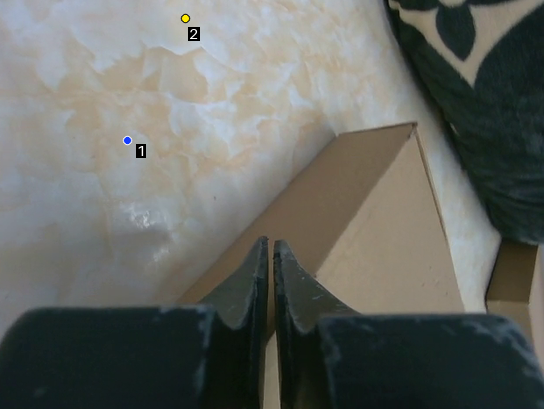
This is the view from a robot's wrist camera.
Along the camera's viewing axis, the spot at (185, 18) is 17.2 cm out.
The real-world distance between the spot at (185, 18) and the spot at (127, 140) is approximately 7.2 cm.
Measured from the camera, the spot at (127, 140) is 15.2 cm away.
